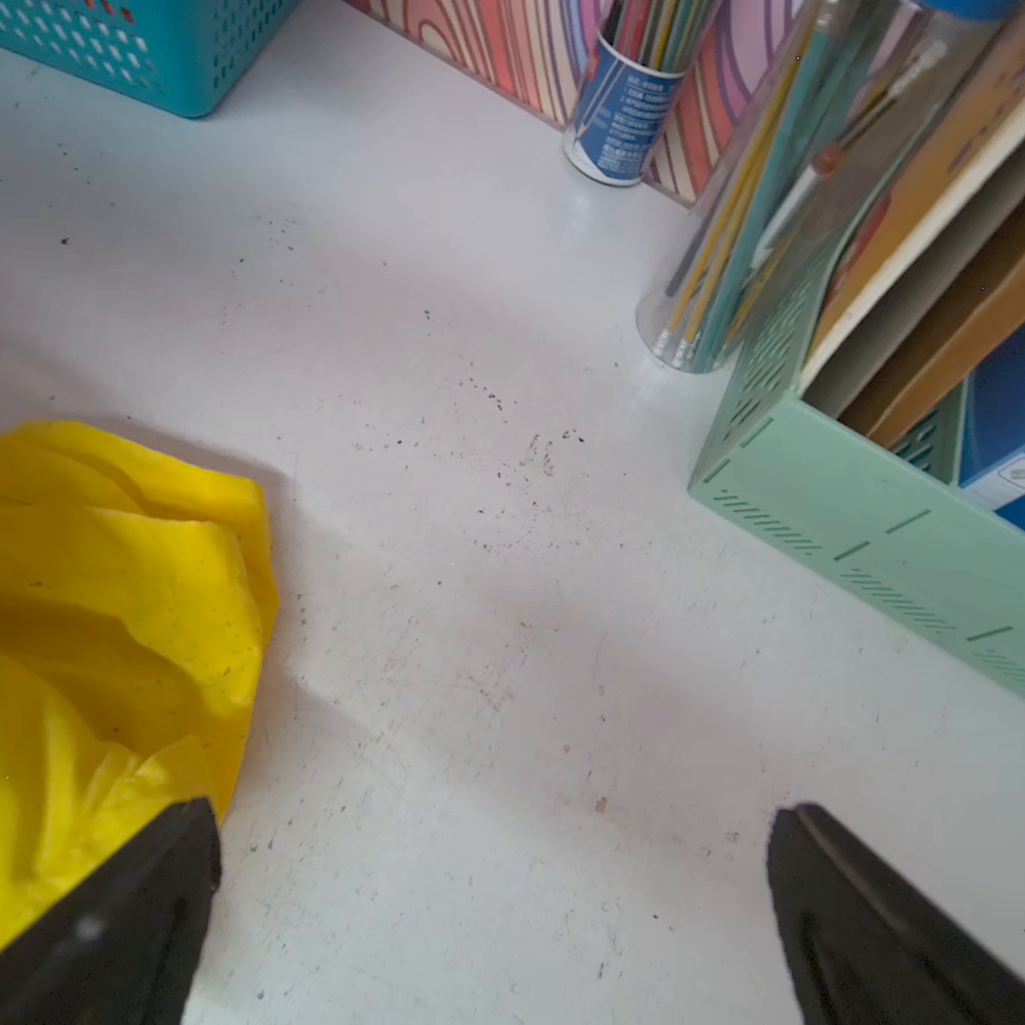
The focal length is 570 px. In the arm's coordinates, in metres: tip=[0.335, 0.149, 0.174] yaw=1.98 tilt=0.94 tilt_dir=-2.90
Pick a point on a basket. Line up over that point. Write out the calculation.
Basket: pixel (170, 51)
Spot straight below the gripper: (424, 826)
Gap right in the image: about -0.177 m
Gap up in the image: about 0.364 m
Image right, in the arm's axes = (cos(yaw), sin(yaw)) = (cos(1.98), sin(1.98)) = (-0.398, 0.917)
Image up, in the arm's axes = (-sin(yaw), cos(yaw)) = (-0.917, -0.398)
Move = gap right * image right + gap up * image up = -0.177 * (-0.398, 0.917) + 0.364 * (-0.917, -0.398) = (-0.263, -0.307) m
New position = tip + move = (0.335, 0.149) + (-0.263, -0.307) = (0.072, -0.158) m
Length of the move = sqrt((-0.263)^2 + (-0.307)^2) = 0.404 m
Already lined up (within 0.02 m)? 0.404 >= 0.02, so no
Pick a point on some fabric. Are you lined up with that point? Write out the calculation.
Fabric: pixel (11, 600)
Spot straight below the gripper: (424, 826)
Gap right in the image: about -0.162 m
Gap up in the image: about 0.069 m
Image right, in the arm's axes = (cos(yaw), sin(yaw)) = (cos(1.98), sin(1.98)) = (-0.398, 0.917)
Image up, in the arm's axes = (-sin(yaw), cos(yaw)) = (-0.917, -0.398)
Move = gap right * image right + gap up * image up = -0.162 * (-0.398, 0.917) + 0.069 * (-0.917, -0.398) = (0.001, -0.176) m
New position = tip + move = (0.335, 0.149) + (0.001, -0.176) = (0.336, -0.027) m
Length of the move = sqrt(0.001^2 + (-0.176)^2) = 0.176 m
Lined up (within 0.02 m)? 0.176 >= 0.02, so no
